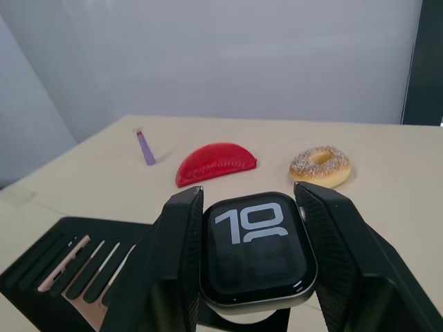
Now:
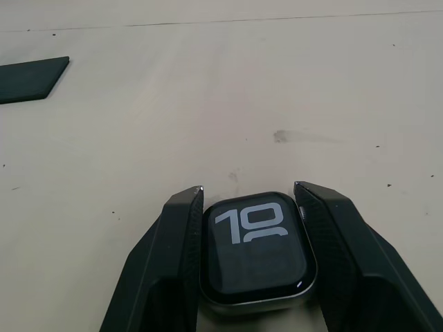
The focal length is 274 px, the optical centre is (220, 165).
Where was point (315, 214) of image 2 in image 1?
on the gripper
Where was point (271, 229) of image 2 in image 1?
moved
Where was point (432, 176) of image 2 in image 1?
out of view
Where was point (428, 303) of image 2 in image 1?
on the gripper
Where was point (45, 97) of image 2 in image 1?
out of view
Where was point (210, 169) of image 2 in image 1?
out of view
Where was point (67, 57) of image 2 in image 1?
out of view
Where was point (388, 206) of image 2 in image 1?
out of view
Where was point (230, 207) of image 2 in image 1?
on the gripper
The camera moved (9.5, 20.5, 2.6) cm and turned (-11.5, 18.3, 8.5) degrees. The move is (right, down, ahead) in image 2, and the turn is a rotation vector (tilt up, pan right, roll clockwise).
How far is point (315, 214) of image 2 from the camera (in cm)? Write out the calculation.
Same point in image 1: it moves with the camera, so can't triangulate
Depth by eye ≈ 8.4 cm
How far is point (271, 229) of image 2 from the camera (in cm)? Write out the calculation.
Same point in image 1: it moved, so can't triangulate
Depth by eye ≈ 8.5 cm
